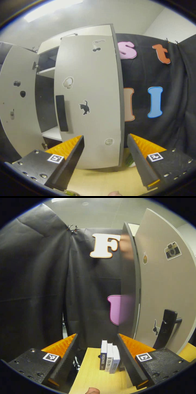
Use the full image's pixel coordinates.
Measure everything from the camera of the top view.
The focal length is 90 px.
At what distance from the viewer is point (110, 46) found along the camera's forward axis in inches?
14.13

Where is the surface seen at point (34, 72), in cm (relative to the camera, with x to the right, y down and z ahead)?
(-41.9, -19.1, 44.2)

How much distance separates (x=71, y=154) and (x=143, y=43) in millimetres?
1093

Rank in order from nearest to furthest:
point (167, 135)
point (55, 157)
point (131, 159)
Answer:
point (55, 157) → point (131, 159) → point (167, 135)

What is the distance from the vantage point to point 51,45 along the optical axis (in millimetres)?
442

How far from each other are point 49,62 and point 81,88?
1.623 feet

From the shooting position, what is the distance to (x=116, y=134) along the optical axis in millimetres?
364

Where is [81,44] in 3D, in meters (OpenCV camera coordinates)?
(-0.089, -0.307, 0.361)

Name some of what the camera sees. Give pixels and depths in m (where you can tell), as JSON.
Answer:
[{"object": "handle", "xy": [61, 113], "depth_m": 0.335}, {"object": "plain white ceiling", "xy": [104, 16]}, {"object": "bright strip light", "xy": [52, 9]}]

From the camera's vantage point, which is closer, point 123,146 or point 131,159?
point 123,146

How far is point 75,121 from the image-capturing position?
36.7 cm

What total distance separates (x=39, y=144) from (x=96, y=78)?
1.869 feet

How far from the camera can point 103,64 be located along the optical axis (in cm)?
35.9

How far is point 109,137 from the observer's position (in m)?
0.367

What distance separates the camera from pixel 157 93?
26.08 inches

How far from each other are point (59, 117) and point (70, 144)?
0.251 meters

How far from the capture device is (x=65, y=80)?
0.362 meters

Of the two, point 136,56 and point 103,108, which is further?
point 136,56
